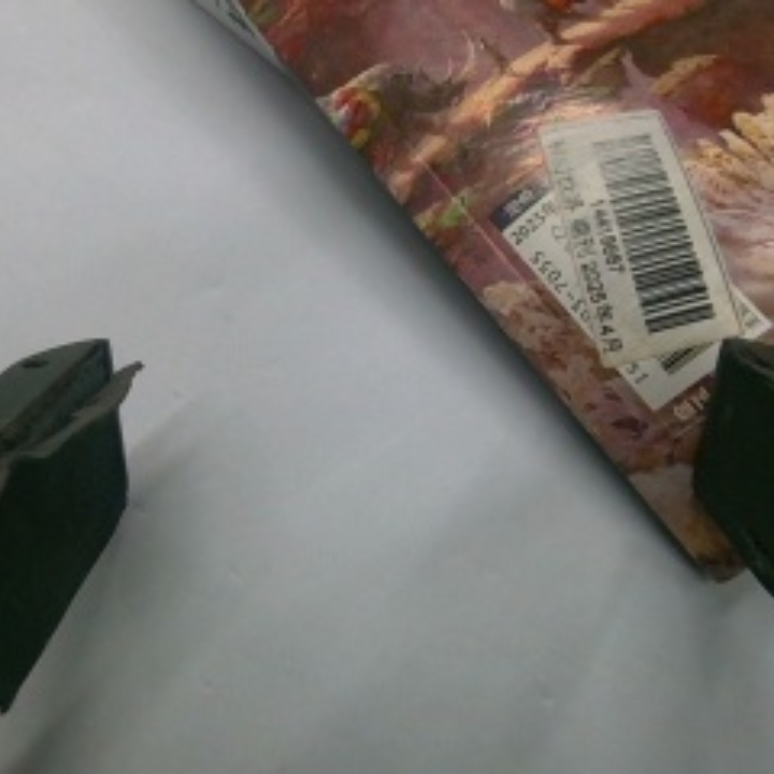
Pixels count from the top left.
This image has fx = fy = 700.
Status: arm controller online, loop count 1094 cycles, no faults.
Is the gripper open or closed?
It's open
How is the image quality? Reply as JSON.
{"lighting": "dim", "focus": "slightly soft", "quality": "low resolution"}
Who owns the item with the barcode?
Can't tell from the photo
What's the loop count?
The loop count is 1094 cycles.
